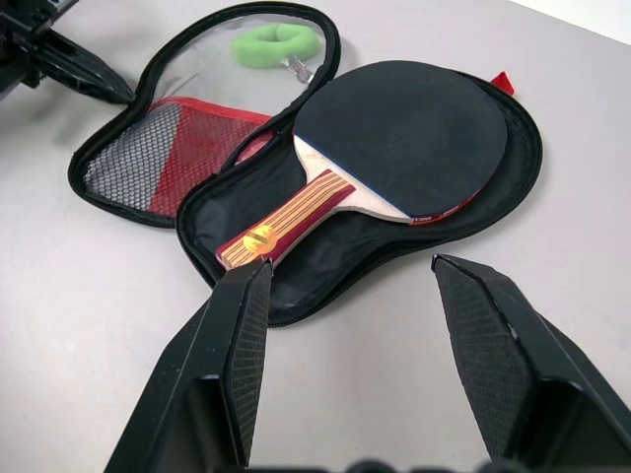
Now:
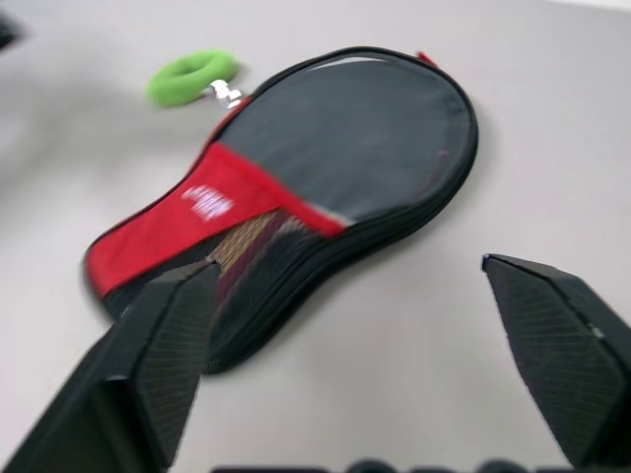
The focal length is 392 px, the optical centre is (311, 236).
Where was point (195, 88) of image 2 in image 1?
[276, 57]
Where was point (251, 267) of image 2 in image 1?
[312, 235]
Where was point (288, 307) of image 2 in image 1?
[340, 278]
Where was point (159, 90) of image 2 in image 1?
[241, 49]
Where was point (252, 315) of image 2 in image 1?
[307, 278]
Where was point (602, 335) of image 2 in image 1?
on the gripper
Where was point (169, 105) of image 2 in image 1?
[248, 68]
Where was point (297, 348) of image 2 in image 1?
[341, 315]
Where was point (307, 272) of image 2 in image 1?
[362, 250]
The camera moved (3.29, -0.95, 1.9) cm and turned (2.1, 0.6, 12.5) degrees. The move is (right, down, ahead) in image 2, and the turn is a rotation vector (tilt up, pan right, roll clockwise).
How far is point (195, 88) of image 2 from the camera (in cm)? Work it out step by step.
In image 1: (276, 57)
Lens distortion: small
Without the rotation = (276, 57) rotated by (-2.1, -0.6, -12.5) degrees = (237, 86)
Parallax in x = 237 - 195 = 42 px
Pixels from centre = 237 - 311 = -74 px
Depth = (focal length × move right - pixels from centre × move ahead) / parallax = (392 × 3.29 - (-74) × 1.9) / 42 = (1289.68 - (-140.6)) / 42 = 1430.28 / 42 = 34.1 cm
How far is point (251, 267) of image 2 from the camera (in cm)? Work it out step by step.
In image 1: (312, 235)
Lens distortion: small
Without the rotation = (312, 235) rotated by (-2.1, -0.6, -12.5) degrees = (309, 250)
Parallax in x = 309 - 251 = 58 px
Pixels from centre = 309 - 311 = -2 px
Depth = (focal length × move right - pixels from centre × move ahead) / parallax = (392 × 3.29 - (-2) × 1.9) / 58 = (1289.68 - (-3.8)) / 58 = 1293.48 / 58 = 22.3 cm
